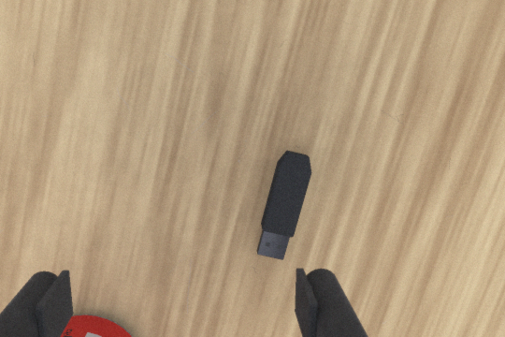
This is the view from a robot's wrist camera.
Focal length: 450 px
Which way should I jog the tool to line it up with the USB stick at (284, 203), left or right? right
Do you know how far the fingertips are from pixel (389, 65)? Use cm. about 12.4 cm
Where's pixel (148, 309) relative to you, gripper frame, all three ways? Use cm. 2.2 cm left, 4.5 cm down, 6.4 cm forward
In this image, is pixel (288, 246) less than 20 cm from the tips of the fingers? yes
